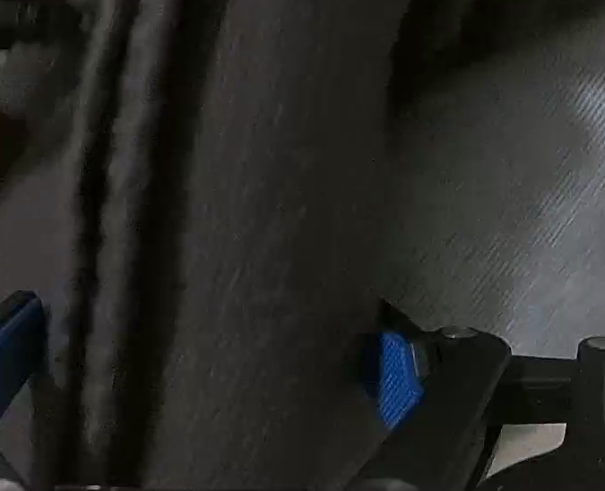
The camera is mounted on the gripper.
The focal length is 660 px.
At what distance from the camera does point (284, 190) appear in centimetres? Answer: 11.6cm
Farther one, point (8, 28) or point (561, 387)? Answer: Point (8, 28)
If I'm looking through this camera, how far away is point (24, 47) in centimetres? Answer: 19.7cm
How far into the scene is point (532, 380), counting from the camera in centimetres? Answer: 9.3cm
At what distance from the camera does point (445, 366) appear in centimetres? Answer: 9.2cm
